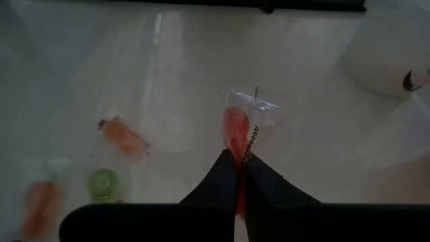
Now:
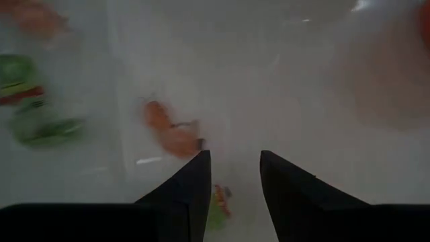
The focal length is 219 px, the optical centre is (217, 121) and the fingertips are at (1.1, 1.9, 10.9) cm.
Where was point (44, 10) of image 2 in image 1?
[137, 138]
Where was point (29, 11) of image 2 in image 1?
[129, 140]
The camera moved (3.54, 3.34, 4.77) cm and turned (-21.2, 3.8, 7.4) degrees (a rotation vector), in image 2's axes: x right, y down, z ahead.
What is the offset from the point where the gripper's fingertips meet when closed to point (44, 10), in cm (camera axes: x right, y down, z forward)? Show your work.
Same point in image 1: (137, 138)
Lens distortion: small
Corrected for the turn = (137, 138) rotated by (21.2, -3.8, -7.4) degrees = (115, 67)
Shift in x = 115 - 44 = 71 px
Pixels from centre = 115 - 217 = -102 px
Depth = (focal length × move right - pixels from centre × move ahead) / shift = (219 × 3.54 - (-102) × 4.77) / 71 = (775.26 - (-486.54)) / 71 = 1261.8 / 71 = 17.8 cm
Right of the camera ≈ -14.3 cm
Down from the camera ≈ -9.2 cm
From the fingertips = (right, down, depth) - fingertips = (-14.3, -9.2, 17.8) - (1.1, 1.9, 10.9) = (-15.4, -11.1, 6.9) cm
Between the fingers? no
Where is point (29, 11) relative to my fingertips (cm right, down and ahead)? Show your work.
Same point in image 1: (129, 140)
Lens distortion: small
Corrected for the turn = (129, 140) rotated by (21.2, -3.8, -7.4) degrees = (107, 70)
Shift in x = 107 - 29 = 78 px
Pixels from centre = 107 - 217 = -110 px
Depth = (focal length × move right - pixels from centre × move ahead) / shift = (219 × 3.54 - (-110) × 4.77) / 78 = (775.26 - (-524.7)) / 78 = 1299.96 / 78 = 16.7 cm
Right of the camera ≈ -14.6 cm
Down from the camera ≈ -8.5 cm
From the fingertips = (right, down, depth) - fingertips = (-14.6, -8.5, 16.7) - (1.1, 1.9, 10.9) = (-15.7, -10.4, 5.8) cm
Between the fingers? no
